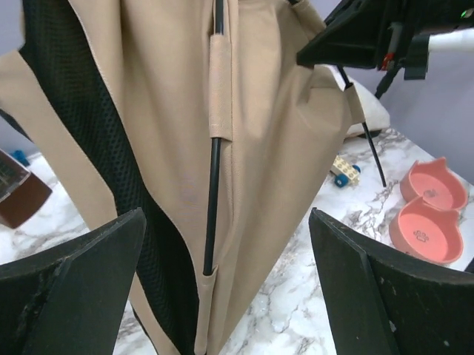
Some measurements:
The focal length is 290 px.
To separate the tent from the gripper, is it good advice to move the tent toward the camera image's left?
yes
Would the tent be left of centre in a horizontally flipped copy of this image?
no
